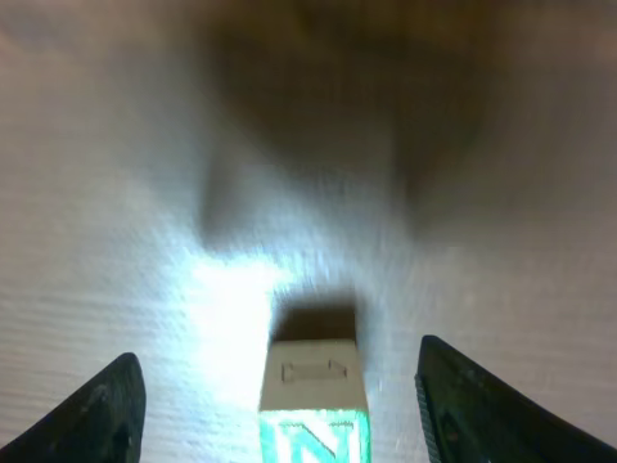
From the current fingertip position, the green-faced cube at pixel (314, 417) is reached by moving 1.2 centimetres right, 2.0 centimetres down and 0.8 centimetres forward.
